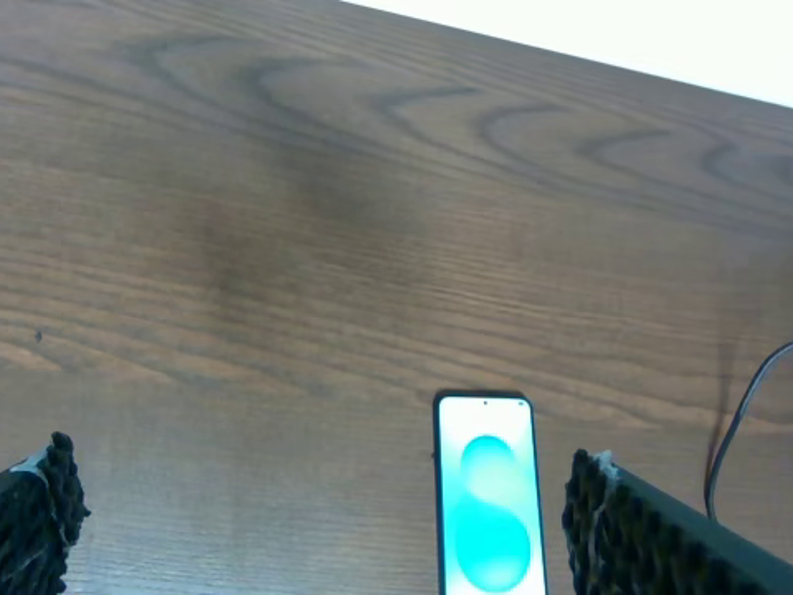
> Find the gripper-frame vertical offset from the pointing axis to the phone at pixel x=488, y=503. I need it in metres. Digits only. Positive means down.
0.220
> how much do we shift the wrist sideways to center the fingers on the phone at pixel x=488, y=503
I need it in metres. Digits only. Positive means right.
0.110
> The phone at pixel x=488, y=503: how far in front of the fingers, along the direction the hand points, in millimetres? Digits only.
201
